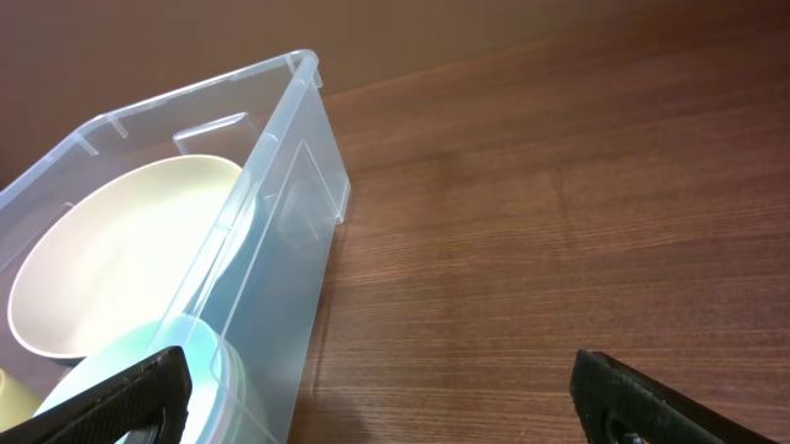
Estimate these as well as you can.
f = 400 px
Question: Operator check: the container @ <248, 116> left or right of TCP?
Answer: left

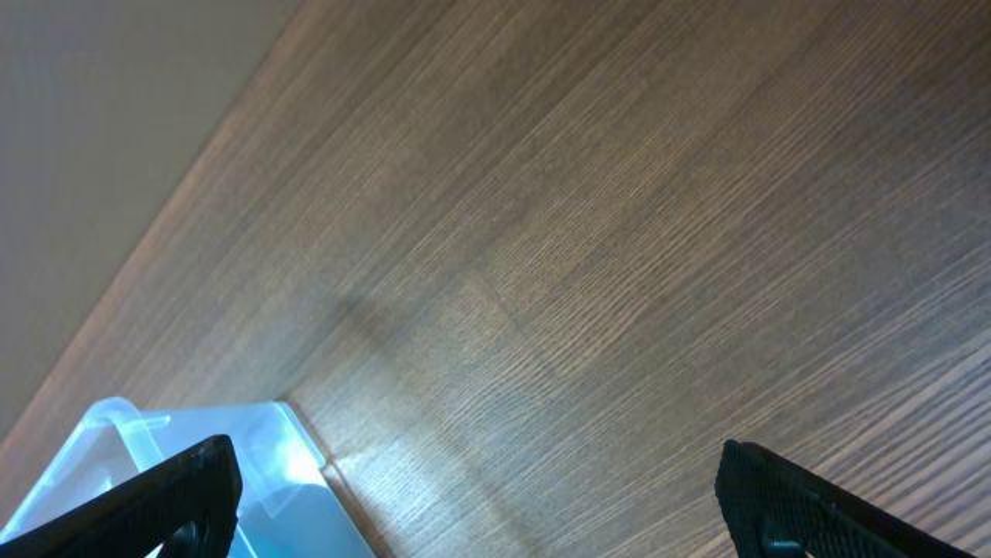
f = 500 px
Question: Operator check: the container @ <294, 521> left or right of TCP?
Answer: left

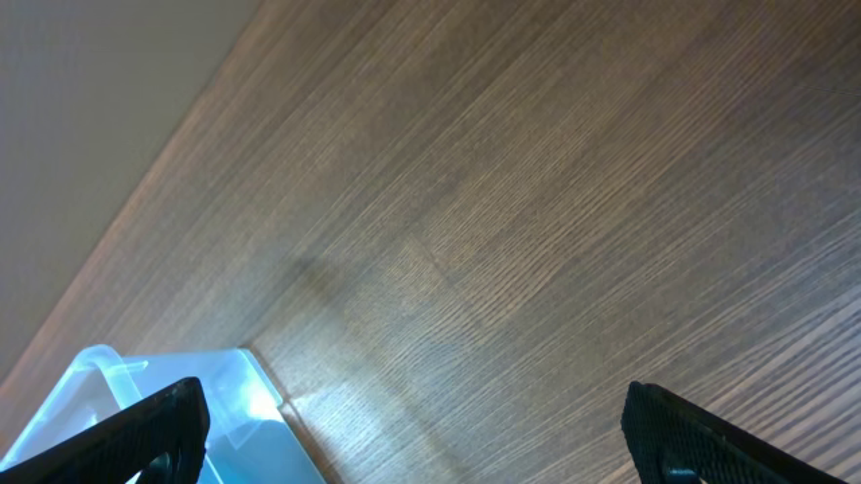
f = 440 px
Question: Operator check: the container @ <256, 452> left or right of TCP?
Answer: left

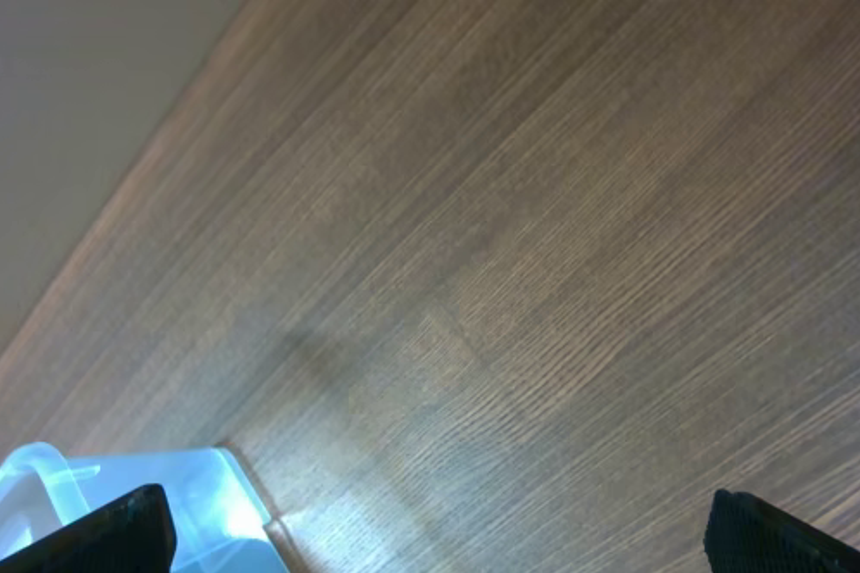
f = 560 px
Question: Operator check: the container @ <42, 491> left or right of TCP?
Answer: left

